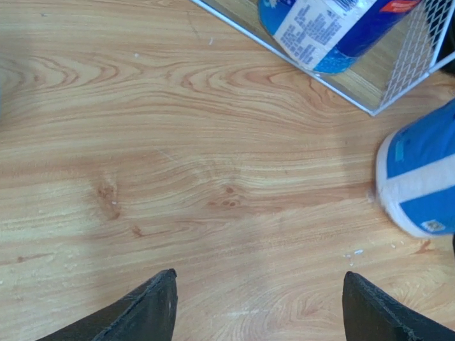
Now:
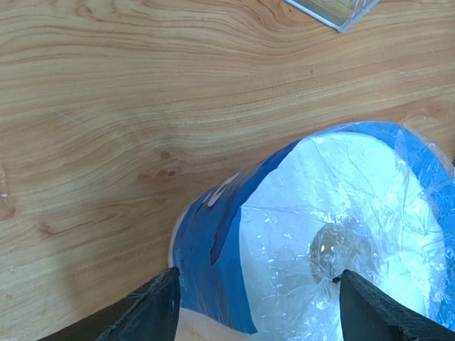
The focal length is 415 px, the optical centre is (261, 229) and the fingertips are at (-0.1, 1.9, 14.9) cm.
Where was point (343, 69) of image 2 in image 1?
[371, 143]
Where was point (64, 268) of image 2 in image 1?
[145, 261]
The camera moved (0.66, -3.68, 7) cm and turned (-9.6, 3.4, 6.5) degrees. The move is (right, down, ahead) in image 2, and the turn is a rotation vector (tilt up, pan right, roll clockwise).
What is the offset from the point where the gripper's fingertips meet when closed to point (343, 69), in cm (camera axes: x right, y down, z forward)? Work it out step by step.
Match in image 1: (371, 143)
Lens distortion: small, but the point shifts too little to triangulate reliably
Depth ≈ 30.3 cm
Right of the camera ≈ 6.1 cm
Down from the camera ≈ -11.8 cm
Offset = (right, down, depth) - fingertips = (6.1, -11.8, 30.3) - (-0.1, 1.9, 14.9) = (6.2, -13.7, 15.4) cm
Between the fingers? no
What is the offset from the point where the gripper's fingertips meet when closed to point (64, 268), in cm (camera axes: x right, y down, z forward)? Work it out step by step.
Match in image 1: (145, 261)
Lens distortion: small
Without the rotation = (145, 261) rotated by (9.6, -3.4, -6.5) degrees = (119, 206)
Parallax in y = 206 - 268 = -62 px
Pixels from centre = 206 - 229 = -23 px
Depth = (focal length * move down - pixels from centre * move ahead) / parallax = (415 * (-3.68) - (-23) * 7) / (-62) = (-1527.2 - (-161)) / (-62) = -1366.2 / (-62) = 22.0 cm
Right of the camera = (x - centre x) * depth / focal length = (64 - 261) * 22.0 / 415 = -10.4 cm
Down from the camera = (y - centre y) * depth / focal length = (268 - 229) * 22.0 / 415 = 2.1 cm
Offset = (right, down, depth) - fingertips = (-10.4, 2.1, 22.0) - (-0.1, 1.9, 14.9) = (-10.3, 0.2, 7.1) cm
Between the fingers? no
